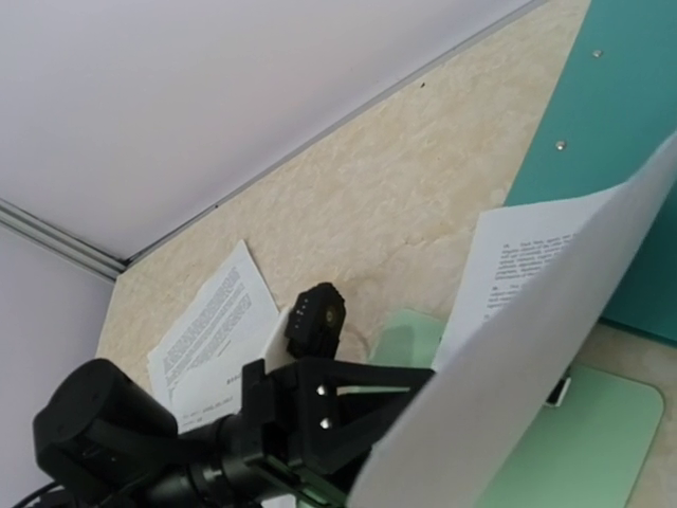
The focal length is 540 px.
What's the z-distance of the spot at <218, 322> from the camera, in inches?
About 24.0 in.
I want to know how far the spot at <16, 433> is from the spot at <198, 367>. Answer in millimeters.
They're about 394 mm apart.
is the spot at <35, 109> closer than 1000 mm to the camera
yes
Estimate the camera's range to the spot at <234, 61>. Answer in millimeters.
598 mm.
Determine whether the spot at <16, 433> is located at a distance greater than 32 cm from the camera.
yes
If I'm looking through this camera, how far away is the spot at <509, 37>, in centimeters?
I'd say 49.0 cm.
